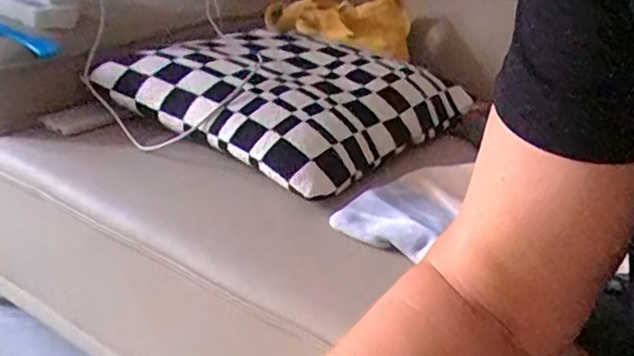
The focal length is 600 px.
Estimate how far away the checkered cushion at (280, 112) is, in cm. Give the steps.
Edge pixels: (90, 73), (474, 102)
True size ≈ 55.6 cm
Size in pixels = sqrt((474 - 90)^2 + (102 - 73)^2) = 385 px
Distance from the camera = focal length * true size / size in pixels = 600 * 55.6 / 385 = 86.6 cm
